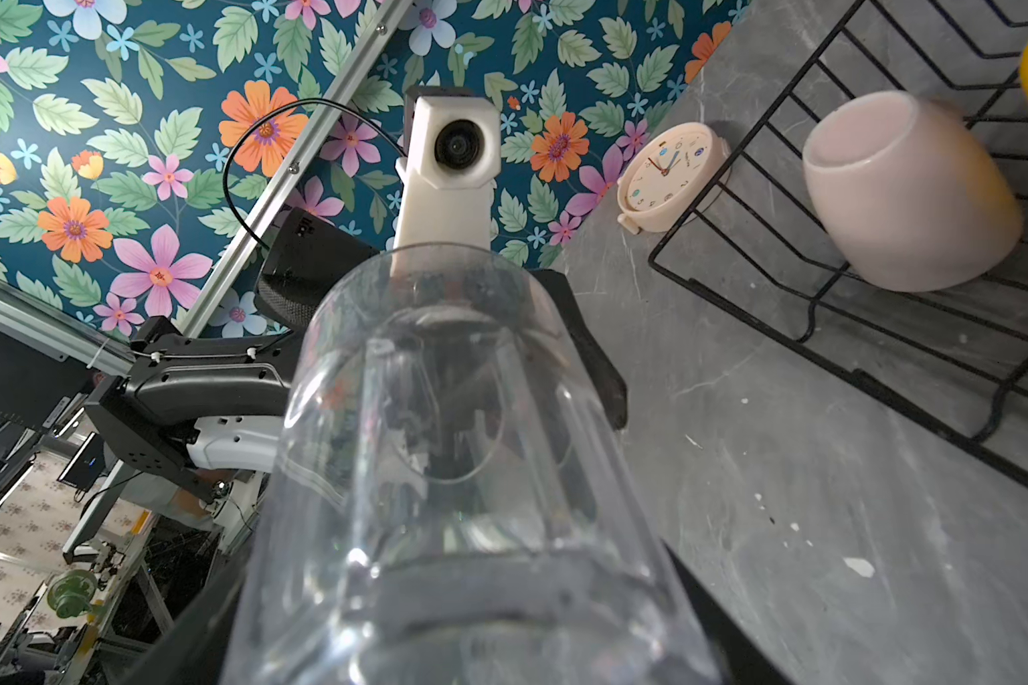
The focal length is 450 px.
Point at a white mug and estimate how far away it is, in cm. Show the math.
Pixel: (909, 190)
Endpoints: (847, 102), (966, 280)
Apparent span = √((966 - 847)² + (280 - 102)²) = 214 px
Real span ≈ 12.1 cm
Depth = focal length × real span / apparent span = 450 × 12.1 / 214 = 25.4 cm
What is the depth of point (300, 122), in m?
0.640
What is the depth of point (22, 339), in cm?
74.2
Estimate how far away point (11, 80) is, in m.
0.563
